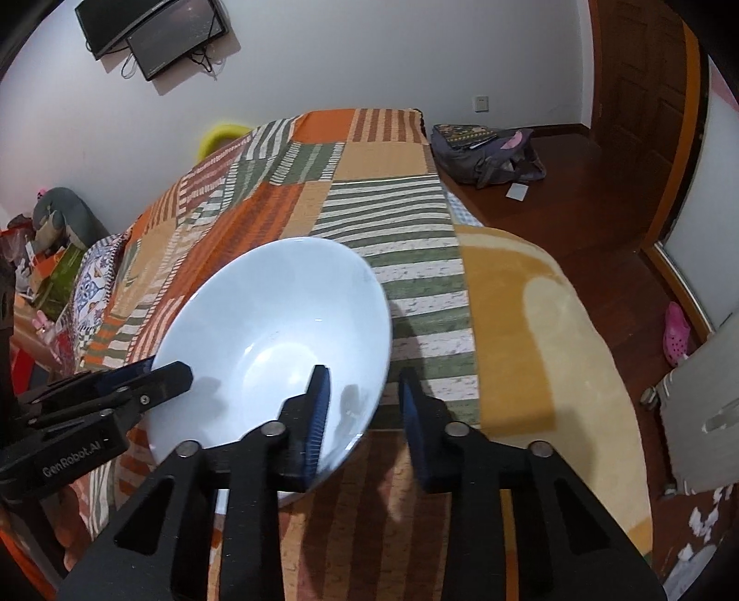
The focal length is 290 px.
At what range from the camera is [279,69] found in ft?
2.80

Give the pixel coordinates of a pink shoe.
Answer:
[676, 333]

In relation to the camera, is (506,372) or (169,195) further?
(169,195)

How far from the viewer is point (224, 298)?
0.549ft

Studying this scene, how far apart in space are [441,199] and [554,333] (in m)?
0.17

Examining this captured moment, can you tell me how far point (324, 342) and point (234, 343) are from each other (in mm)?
62

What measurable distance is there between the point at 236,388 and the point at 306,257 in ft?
0.30

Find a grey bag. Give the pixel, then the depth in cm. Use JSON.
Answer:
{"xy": [485, 157], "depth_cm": 99.1}

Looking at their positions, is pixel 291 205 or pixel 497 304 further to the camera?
pixel 291 205

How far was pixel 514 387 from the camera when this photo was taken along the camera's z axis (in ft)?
0.44

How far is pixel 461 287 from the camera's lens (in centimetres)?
17.2

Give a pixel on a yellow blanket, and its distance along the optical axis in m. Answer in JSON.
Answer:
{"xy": [531, 323], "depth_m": 0.160}

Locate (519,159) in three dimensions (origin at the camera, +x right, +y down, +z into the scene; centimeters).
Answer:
(72.1, -67.6, 102.7)

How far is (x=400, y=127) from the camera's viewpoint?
44.7 cm

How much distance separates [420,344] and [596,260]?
109.0 centimetres

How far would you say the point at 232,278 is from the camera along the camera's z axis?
16.8cm

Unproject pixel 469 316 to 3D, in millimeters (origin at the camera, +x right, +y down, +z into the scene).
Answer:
(64, 5, 160)

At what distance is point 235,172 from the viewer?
1.461 ft

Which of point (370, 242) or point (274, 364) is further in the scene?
point (370, 242)

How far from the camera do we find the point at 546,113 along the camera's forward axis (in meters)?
1.18
